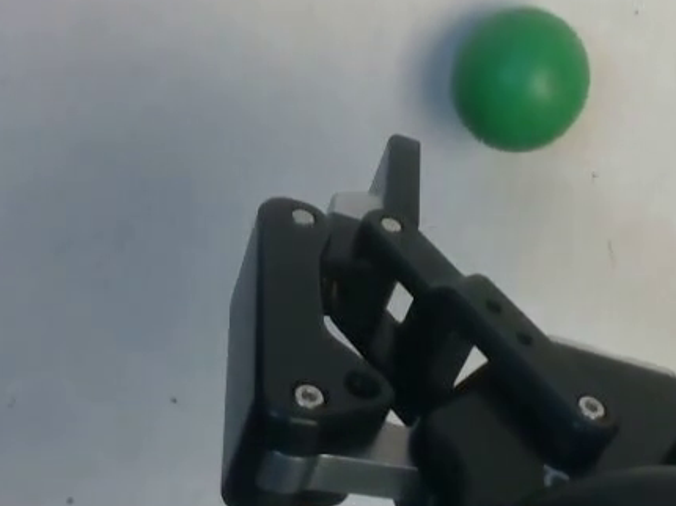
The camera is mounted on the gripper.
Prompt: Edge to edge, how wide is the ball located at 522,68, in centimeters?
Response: 4.2

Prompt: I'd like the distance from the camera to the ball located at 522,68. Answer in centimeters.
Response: 28.4

